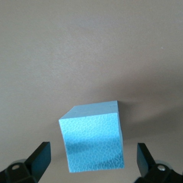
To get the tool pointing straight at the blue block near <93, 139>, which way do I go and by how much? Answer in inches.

0.0 left / 0.7 up

